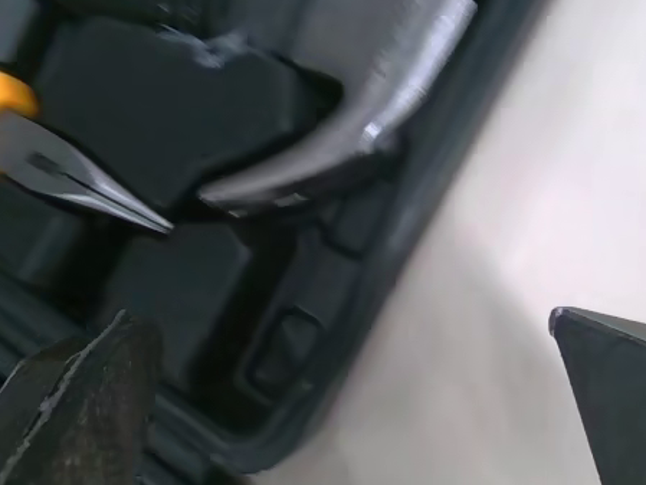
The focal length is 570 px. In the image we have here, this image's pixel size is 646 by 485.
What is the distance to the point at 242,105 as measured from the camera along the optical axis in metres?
0.152

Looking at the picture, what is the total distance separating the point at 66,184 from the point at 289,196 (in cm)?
6.4

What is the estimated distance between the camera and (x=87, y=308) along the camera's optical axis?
15.5 centimetres

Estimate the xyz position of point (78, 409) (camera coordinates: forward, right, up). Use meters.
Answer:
(0.065, -0.029, -0.019)

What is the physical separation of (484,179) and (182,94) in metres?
0.085

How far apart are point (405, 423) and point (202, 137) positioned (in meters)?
0.091

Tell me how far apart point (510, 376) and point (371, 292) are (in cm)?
3.8

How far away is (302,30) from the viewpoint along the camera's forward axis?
5.94 inches

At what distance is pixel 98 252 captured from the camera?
15.7 cm

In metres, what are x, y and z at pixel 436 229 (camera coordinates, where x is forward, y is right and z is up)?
(0.144, 0.029, 0.003)

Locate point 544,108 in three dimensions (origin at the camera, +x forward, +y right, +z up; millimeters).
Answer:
(143, 55, 33)

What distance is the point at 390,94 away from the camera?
0.140m

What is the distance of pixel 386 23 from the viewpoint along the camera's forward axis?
5.60 inches

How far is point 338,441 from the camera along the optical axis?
14.0 cm

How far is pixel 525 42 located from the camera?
5.80 inches

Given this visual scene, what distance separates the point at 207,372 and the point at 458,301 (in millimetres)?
64

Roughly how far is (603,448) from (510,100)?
3.61 inches

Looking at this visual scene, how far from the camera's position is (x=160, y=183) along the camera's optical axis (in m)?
0.154
